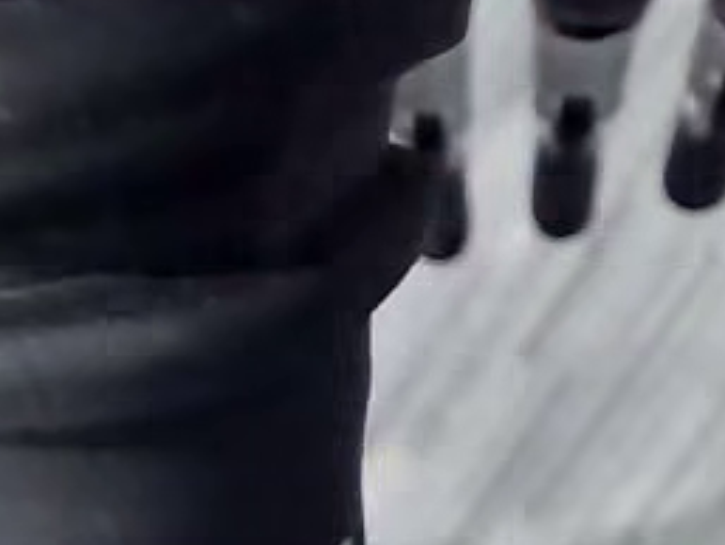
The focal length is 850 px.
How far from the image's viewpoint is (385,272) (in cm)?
8.0

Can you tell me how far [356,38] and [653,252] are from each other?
515mm

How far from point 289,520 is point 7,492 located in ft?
0.071

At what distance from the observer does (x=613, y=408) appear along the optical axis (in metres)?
0.537

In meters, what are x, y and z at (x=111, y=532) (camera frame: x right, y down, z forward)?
(-0.019, 0.020, 0.068)

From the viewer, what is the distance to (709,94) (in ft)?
0.479

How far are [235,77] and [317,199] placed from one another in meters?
0.013

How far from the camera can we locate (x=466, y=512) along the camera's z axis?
0.564 m

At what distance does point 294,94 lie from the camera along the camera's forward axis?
2.36 inches

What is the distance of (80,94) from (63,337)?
0.054ft

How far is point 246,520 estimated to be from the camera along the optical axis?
0.230 feet

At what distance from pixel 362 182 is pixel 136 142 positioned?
2.3 centimetres

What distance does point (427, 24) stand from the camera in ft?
0.221

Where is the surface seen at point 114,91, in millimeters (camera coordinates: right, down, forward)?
(-15, -11, 55)

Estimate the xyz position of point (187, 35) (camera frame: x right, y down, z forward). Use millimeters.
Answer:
(-11, -15, 56)

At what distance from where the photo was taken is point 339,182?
7.0 centimetres

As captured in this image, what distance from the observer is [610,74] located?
0.483 ft

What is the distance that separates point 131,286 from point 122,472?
0.049ft
